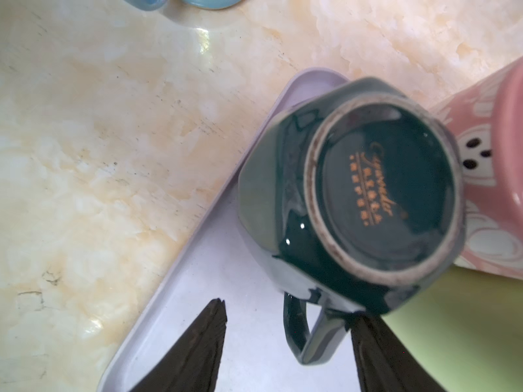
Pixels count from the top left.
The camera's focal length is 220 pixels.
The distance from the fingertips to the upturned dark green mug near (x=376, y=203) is 65 mm.
